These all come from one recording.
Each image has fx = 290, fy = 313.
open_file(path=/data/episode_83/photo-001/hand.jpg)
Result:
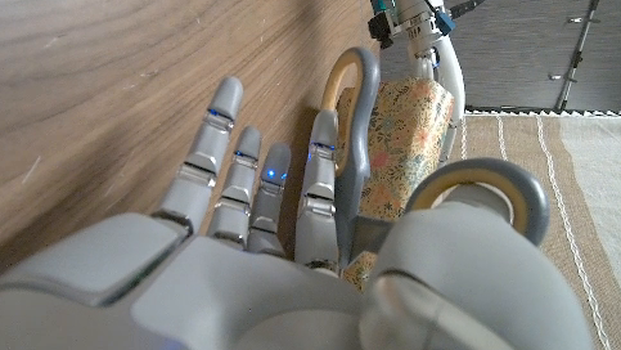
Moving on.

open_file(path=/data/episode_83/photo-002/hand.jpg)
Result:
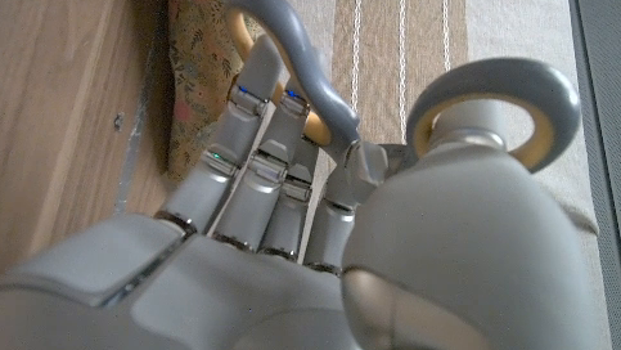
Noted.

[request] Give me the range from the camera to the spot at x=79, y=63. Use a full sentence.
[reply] The range from the camera to the spot at x=79, y=63 is 0.224 meters.
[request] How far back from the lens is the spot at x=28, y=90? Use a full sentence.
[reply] The distance between the lens and the spot at x=28, y=90 is 0.186 meters.
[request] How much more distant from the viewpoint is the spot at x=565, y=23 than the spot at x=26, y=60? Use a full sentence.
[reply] The distance from the camera to the spot at x=565, y=23 exceeds that to the spot at x=26, y=60 by 0.530 meters.
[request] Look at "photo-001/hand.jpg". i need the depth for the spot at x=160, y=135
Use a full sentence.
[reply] The z-distance from the camera to the spot at x=160, y=135 is 0.213 meters.
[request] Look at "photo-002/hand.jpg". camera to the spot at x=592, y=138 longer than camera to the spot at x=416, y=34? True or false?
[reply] True.
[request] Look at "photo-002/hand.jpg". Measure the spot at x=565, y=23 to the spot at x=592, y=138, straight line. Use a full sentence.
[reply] As the crow flies, the spot at x=565, y=23 to the spot at x=592, y=138 is 0.808 meters.
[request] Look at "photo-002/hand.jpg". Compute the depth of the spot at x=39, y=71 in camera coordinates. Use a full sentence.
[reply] The photo places the spot at x=39, y=71 at a depth of 0.192 meters.
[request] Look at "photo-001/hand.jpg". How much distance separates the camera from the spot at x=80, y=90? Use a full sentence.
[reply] The spot at x=80, y=90 appears at a camera distance of 0.166 meters.
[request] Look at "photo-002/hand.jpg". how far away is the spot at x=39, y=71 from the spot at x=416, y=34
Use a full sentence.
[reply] The 3D distance between the spot at x=416, y=34 and the spot at x=39, y=71 comes to 0.690 meters.
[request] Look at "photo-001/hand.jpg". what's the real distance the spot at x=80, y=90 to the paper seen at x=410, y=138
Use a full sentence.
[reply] The Euclidean distance from the spot at x=80, y=90 to the paper seen at x=410, y=138 measures 0.298 meters.
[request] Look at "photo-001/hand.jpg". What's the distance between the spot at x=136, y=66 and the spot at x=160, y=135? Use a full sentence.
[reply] The direct distance between the spot at x=136, y=66 and the spot at x=160, y=135 works out to 0.044 meters.
